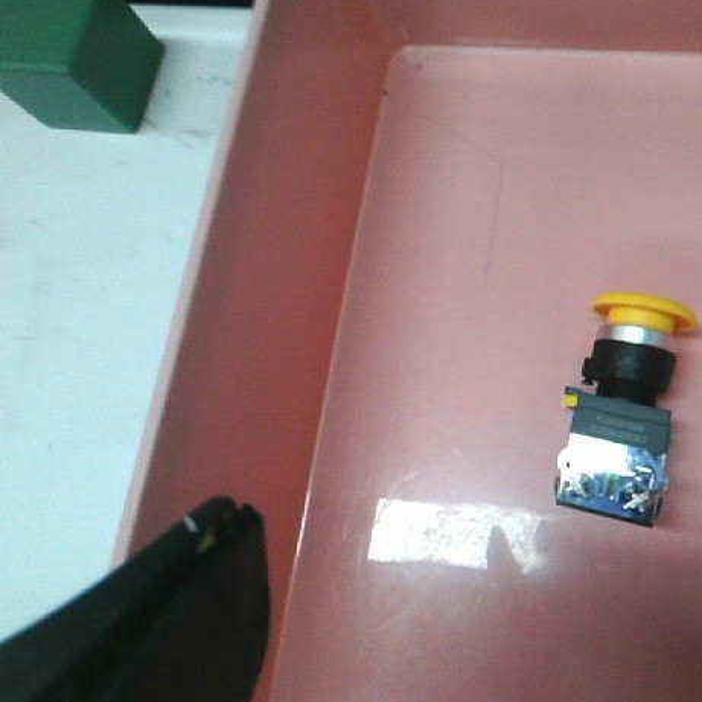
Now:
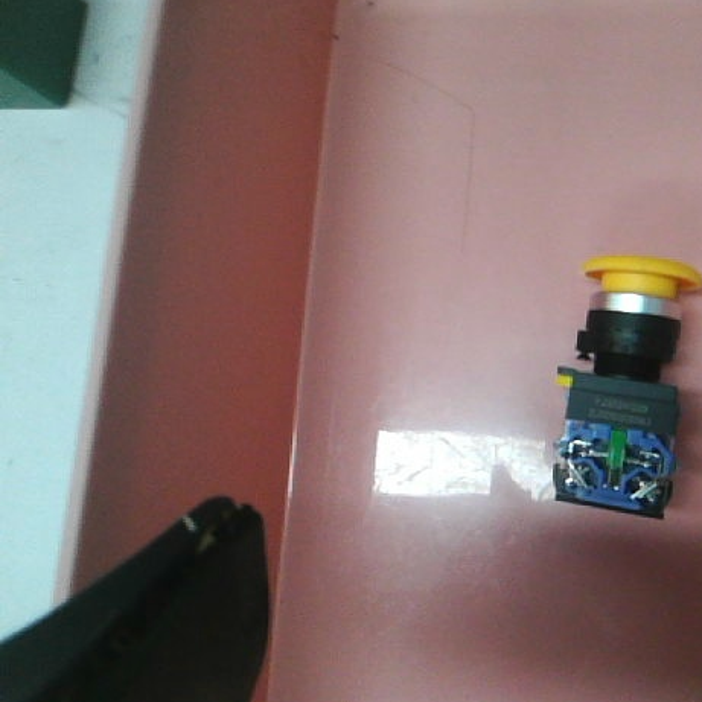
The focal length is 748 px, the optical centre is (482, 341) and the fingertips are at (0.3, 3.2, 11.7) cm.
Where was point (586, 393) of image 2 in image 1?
[589, 411]
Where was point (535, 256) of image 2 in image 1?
[549, 293]
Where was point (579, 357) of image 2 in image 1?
[584, 382]
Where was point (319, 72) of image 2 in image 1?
[368, 121]
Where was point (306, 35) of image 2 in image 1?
[362, 88]
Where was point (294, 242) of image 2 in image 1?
[334, 269]
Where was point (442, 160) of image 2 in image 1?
[471, 204]
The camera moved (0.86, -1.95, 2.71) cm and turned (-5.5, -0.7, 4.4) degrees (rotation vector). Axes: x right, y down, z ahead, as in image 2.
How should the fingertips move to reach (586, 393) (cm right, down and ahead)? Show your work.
Match in image 1: (589, 411)
Lens distortion: small
Without the rotation = (589, 411) rotated by (5.5, 0.7, -4.4) degrees = (600, 330)
Disparity in y = 330 - 393 = -63 px
Pixels from centre = 330 - 341 = -11 px
Depth = (focal length · move down - pixels from centre · move ahead) / disparity = (748 · (-1.95) - (-11) · 2.71) / (-63) = (-1458.6 - (-29.81)) / (-63) = -1428.79 / (-63) = 22.7 cm
Right of the camera = (x - centre x) · depth / focal length = (586 - 482) · 22.7 / 748 = 3.2 cm
Down from the camera = (y - centre y) · depth / focal length = (393 - 341) · 22.7 / 748 = 1.6 cm
From the fingertips = (right, down, depth) - fingertips = (3.2, 1.6, 22.7) - (0.3, 3.2, 11.7) = (2.9, -1.6, 11.0) cm
Is that point where the fingertips would close? no
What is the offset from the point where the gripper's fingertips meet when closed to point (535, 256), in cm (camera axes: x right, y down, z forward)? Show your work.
Match in image 1: (549, 293)
Lens distortion: small
Without the rotation = (549, 293) rotated by (5.5, 0.7, -4.4) degrees = (552, 215)
Disparity in y = 215 - 256 = -41 px
Pixels from centre = 215 - 341 = -126 px
Depth = (focal length · move down - pixels from centre · move ahead) / disparity = (748 · (-1.95) - (-126) · 2.71) / (-41) = (-1458.6 - (-341.46)) / (-41) = -1117.14 / (-41) = 27.2 cm
Right of the camera = (x - centre x) · depth / focal length = (535 - 482) · 27.2 / 748 = 1.9 cm
Down from the camera = (y - centre y) · depth / focal length = (256 - 341) · 27.2 / 748 = -3.1 cm
From the fingertips = (right, down, depth) - fingertips = (1.9, -3.1, 27.2) - (0.3, 3.2, 11.7) = (1.6, -6.3, 15.5) cm
Is that point where the fingertips would close? no
